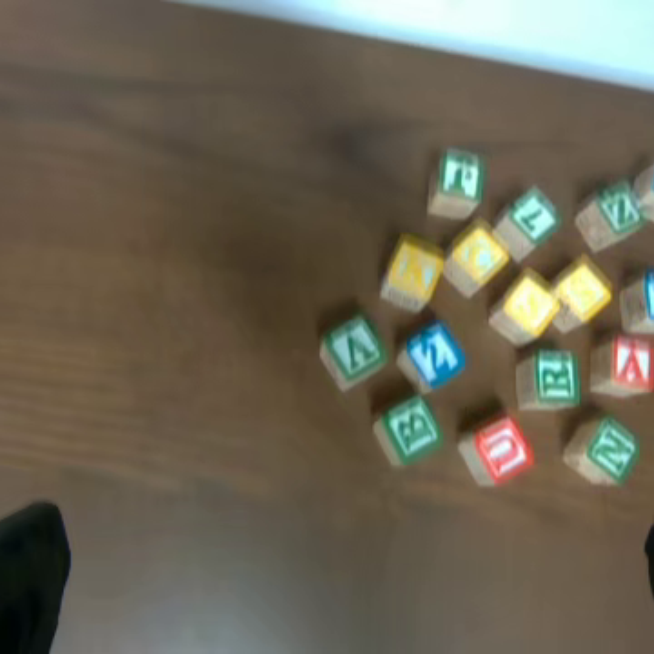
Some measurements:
- Looking at the gripper camera image, is the wooden block at <460, 180> wider than 1.9 cm?
- Yes
- For reaching the wooden block at <460, 180>, does the cube at <600, 453> go up or down in the picture?
- Up
- To get the wooden block at <460, 180> over to the cube at <600, 453>, would it have to go right or left in the image?
- Right
